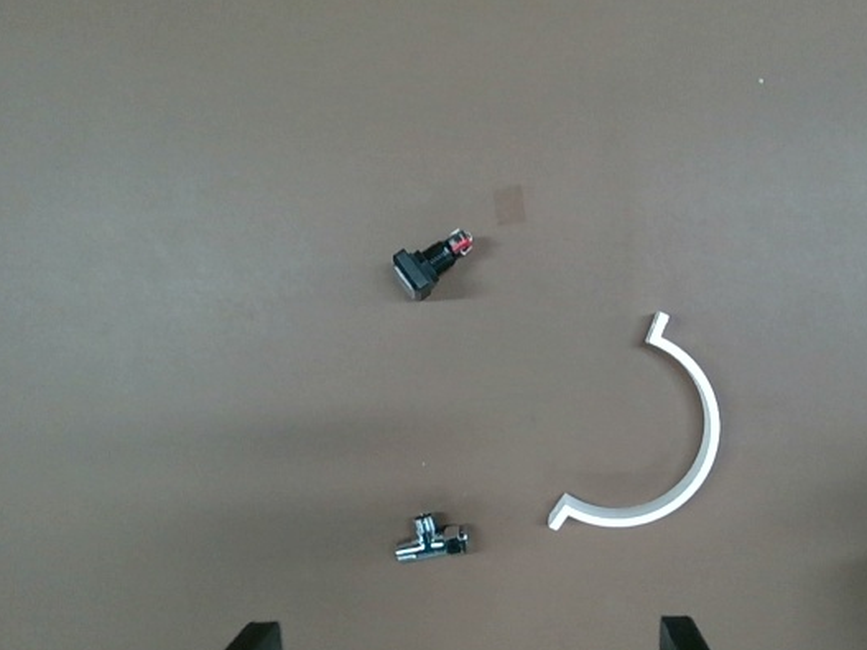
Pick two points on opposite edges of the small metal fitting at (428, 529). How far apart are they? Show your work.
Actual size: about 3.8 cm
Edge pixels: (426, 513), (433, 557)
Size in pixels = sqrt((433 - 426)^2 + (557 - 513)^2) = 45 px
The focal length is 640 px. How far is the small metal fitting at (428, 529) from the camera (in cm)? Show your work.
Distance = focal length * actual size / size in pixels = 640 * 3.8 / 45 = 54.0 cm
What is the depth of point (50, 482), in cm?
56.2
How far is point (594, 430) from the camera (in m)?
0.53
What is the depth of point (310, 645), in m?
0.56
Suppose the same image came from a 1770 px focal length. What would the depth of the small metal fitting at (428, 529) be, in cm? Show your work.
Distance = focal length * actual size / size in pixels = 1770 * 3.8 / 45 = 149.5 cm
